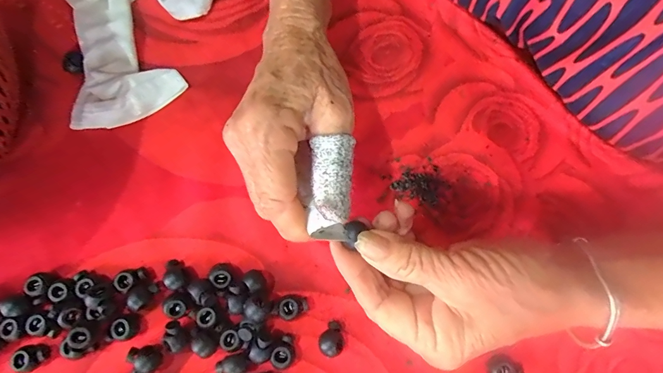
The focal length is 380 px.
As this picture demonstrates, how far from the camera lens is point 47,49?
291mm

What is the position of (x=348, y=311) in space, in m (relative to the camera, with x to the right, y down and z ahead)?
(0.011, 0.080, 0.245)

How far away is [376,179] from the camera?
0.263 metres

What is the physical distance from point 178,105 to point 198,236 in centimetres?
9.8

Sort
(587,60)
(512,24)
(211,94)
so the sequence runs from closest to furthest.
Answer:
(587,60) < (512,24) < (211,94)

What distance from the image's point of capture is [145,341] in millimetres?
237

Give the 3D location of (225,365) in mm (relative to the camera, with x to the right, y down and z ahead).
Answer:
(-63, 106, 228)

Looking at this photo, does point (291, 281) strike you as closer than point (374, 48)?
Yes

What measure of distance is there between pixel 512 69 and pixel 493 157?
6.3 cm

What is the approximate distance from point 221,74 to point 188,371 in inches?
7.86

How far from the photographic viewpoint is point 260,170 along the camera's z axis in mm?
191

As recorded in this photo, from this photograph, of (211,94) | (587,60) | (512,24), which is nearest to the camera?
(587,60)

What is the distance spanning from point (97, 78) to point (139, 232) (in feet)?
0.367

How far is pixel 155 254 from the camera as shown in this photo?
0.819ft

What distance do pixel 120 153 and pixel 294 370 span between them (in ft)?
0.611

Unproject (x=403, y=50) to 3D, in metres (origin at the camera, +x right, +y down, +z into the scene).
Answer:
(0.052, -0.098, 0.276)

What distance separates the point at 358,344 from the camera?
0.239 metres

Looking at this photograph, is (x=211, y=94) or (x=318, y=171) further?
(x=211, y=94)

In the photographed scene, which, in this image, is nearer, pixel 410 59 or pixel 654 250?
pixel 654 250

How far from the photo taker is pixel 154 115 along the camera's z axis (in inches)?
10.81

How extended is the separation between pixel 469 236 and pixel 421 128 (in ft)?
0.261

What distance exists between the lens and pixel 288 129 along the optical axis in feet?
0.633

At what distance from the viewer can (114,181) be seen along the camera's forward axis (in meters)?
0.264
